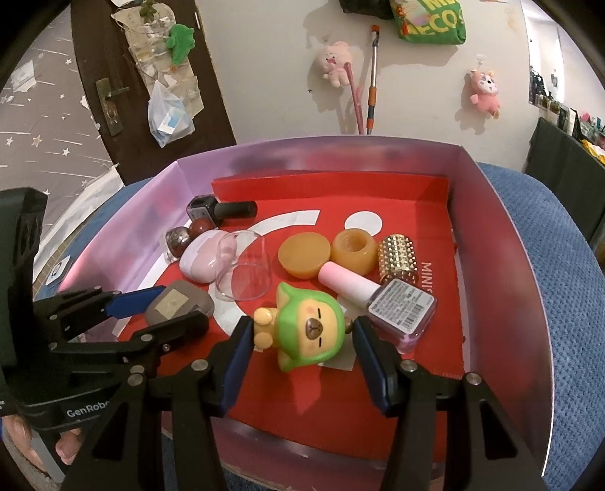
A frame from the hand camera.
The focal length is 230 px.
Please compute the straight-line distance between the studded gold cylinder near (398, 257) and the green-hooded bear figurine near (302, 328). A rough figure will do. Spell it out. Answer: eight centimetres
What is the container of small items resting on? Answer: It is resting on a blue, textured fabric surface.
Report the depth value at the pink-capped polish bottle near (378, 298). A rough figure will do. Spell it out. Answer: twelve centimetres
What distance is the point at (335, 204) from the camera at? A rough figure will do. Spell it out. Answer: twenty-two centimetres
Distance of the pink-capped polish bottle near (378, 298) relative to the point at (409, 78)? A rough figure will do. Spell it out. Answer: one hundred twenty centimetres
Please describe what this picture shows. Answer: A black gripper is positioned around a small green-hooded figurine in a pinkish-purple container with a red base, among other small items such as a bottle and two tan round objects, with a door and a light wall behind.
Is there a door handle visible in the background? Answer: Yes, there is a handle on the dark door in the background.
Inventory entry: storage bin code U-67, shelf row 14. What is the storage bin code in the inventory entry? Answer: The storage bin code is U-67.
